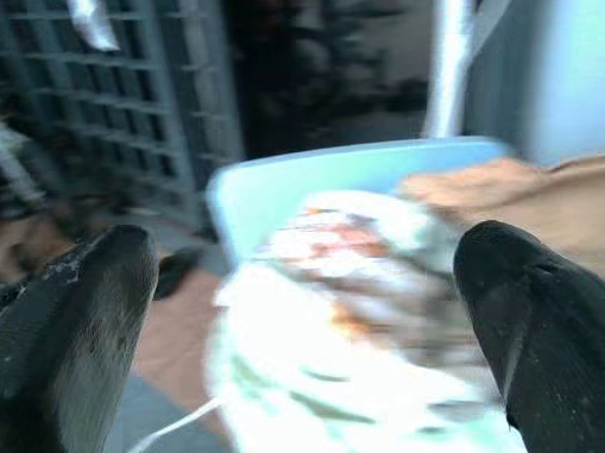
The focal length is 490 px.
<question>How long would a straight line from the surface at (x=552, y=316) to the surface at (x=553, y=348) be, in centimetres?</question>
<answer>0.5 cm</answer>
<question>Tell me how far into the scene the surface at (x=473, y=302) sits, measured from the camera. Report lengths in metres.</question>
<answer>0.095 m</answer>
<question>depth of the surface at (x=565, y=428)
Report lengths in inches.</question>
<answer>2.7 in</answer>
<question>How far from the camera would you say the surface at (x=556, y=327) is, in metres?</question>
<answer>0.069 m</answer>
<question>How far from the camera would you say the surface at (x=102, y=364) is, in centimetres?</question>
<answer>7.2 cm</answer>
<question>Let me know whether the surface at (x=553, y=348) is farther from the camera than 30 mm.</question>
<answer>Yes</answer>
